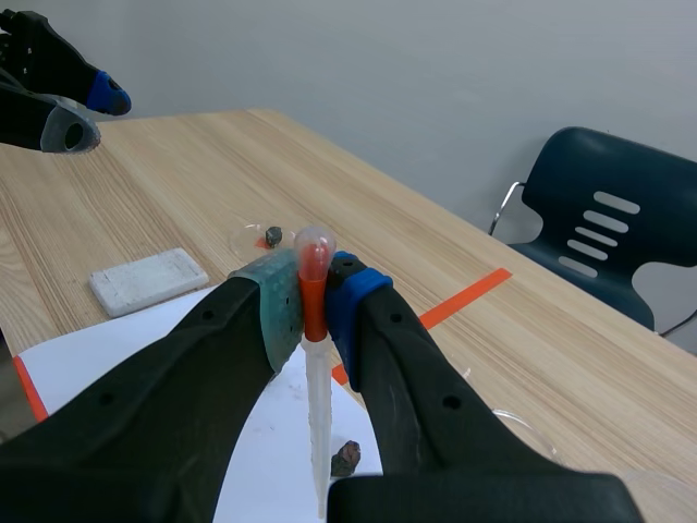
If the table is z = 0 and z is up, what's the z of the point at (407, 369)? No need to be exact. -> 265 mm.
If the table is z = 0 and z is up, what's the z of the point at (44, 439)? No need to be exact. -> 262 mm.
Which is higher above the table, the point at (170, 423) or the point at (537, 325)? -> The point at (170, 423).
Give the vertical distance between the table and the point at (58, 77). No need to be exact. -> 205 mm.
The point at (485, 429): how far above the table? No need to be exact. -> 269 mm.
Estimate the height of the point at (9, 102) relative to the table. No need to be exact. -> 226 mm.
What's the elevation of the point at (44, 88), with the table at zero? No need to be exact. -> 196 mm.
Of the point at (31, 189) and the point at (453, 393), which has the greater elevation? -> The point at (453, 393).
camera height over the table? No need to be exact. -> 320 mm.
